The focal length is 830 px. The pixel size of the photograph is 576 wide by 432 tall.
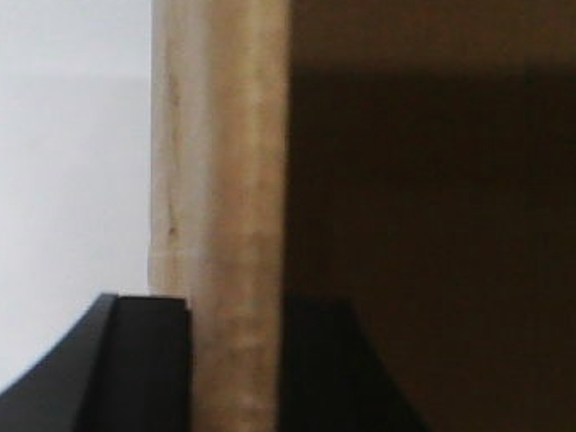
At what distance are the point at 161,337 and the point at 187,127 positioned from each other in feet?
0.089

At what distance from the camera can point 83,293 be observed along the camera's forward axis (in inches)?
13.40

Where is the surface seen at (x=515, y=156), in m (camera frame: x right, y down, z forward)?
(0.091, -0.024, 0.348)

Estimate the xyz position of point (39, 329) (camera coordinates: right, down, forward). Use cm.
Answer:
(-10.3, 4.7, 34.3)

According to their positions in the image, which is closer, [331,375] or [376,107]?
[331,375]

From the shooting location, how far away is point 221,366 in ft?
0.280

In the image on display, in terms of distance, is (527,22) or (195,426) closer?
(195,426)

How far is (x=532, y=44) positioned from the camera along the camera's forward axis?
0.350 metres

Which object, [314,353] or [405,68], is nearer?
[314,353]

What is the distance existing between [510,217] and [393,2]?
98 mm

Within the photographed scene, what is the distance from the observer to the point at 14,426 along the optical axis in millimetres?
80

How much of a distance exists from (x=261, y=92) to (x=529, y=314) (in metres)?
0.287

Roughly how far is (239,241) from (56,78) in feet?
0.995

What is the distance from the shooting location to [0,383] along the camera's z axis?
1.169 ft

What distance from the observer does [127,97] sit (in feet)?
1.227

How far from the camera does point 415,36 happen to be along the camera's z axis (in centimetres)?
34.0

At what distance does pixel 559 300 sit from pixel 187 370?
0.278 meters

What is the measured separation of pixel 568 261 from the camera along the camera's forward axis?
350 millimetres

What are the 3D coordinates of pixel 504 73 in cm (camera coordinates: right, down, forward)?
(8.7, -5.8, 34.7)

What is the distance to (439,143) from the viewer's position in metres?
0.342
